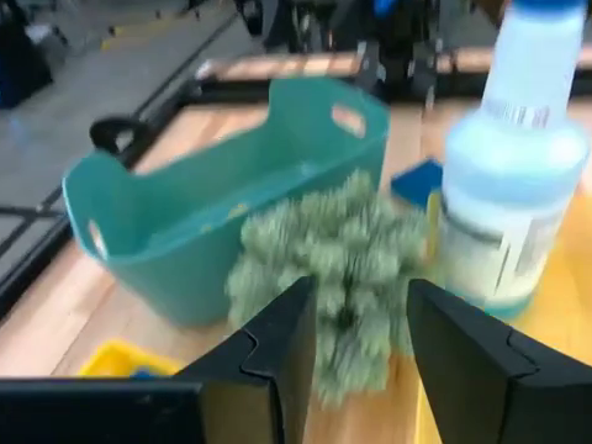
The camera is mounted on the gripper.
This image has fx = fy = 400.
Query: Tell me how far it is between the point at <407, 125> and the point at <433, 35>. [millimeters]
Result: roughly 136 mm
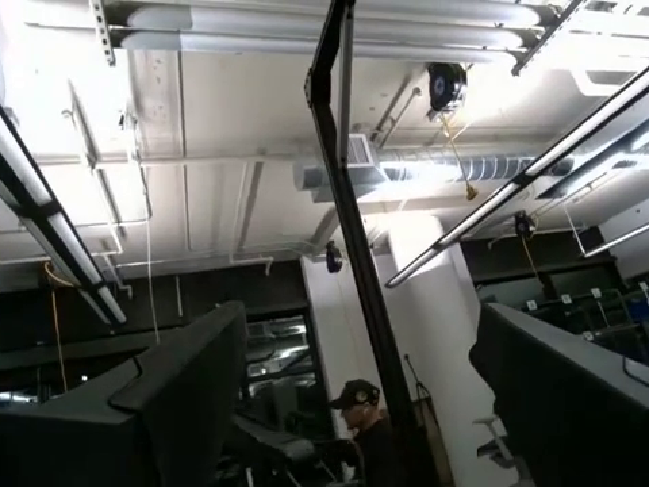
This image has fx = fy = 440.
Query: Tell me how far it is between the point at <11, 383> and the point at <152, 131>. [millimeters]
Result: roughly 2917 mm
